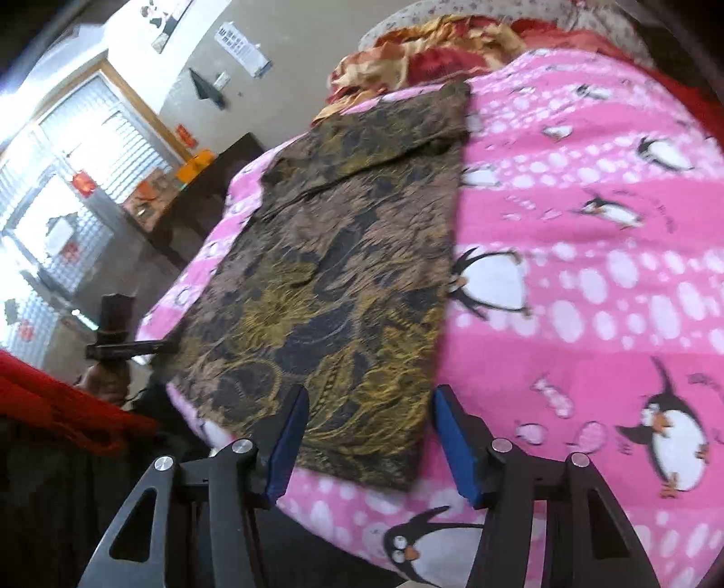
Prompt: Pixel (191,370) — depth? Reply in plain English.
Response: The z-distance from the camera to pixel (191,370) is 239 millimetres.

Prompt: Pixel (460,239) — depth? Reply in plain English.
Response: The z-distance from the camera to pixel (460,239) is 172 millimetres.

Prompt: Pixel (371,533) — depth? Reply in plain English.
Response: The z-distance from the camera to pixel (371,533) is 99 millimetres.

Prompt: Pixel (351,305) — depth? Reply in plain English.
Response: The z-distance from the camera to pixel (351,305) is 186 millimetres.

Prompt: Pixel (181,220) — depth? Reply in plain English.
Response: The z-distance from the camera to pixel (181,220) is 1489 millimetres.

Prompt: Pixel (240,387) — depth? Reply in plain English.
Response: The z-distance from the camera to pixel (240,387) is 187 millimetres.

